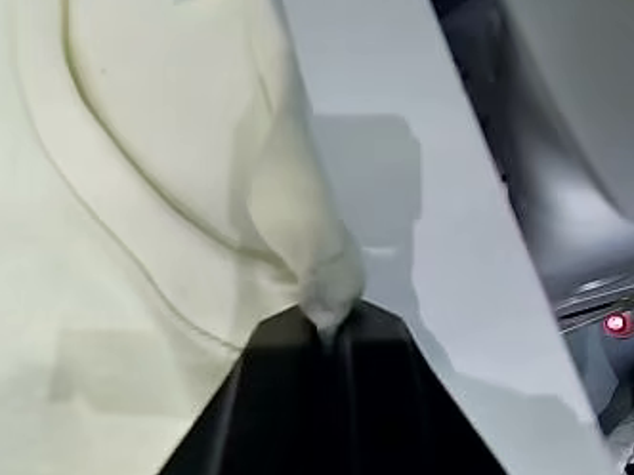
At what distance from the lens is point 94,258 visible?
0.129m

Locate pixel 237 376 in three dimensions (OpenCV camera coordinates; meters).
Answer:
(-0.010, 0.018, 0.073)

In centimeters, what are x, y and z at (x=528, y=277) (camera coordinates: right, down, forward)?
(5.9, 1.1, 15.6)

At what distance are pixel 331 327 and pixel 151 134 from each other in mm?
67

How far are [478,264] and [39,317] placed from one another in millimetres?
109

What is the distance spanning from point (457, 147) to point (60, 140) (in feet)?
0.344

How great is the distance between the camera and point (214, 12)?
127 mm

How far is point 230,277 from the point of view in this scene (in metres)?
0.114

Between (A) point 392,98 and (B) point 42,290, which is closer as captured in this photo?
(B) point 42,290

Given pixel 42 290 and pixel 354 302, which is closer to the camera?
pixel 354 302

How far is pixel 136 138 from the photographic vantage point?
0.130 meters

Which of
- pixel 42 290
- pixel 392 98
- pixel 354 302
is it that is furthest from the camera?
pixel 392 98

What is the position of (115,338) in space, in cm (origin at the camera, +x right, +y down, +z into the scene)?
(-4.1, 2.1, 12.3)

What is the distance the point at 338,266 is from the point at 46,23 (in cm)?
10.1

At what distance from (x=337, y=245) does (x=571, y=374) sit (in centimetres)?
8.9

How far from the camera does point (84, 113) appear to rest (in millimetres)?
138

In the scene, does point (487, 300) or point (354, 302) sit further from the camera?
point (487, 300)

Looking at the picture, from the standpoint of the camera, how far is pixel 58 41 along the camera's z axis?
14.5cm

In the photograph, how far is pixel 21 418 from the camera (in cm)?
12.2

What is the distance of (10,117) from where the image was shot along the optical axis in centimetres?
14.9

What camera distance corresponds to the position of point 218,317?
11.3 cm

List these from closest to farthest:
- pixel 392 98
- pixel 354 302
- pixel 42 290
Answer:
pixel 354 302 < pixel 42 290 < pixel 392 98

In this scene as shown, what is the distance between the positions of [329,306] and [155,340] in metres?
0.048
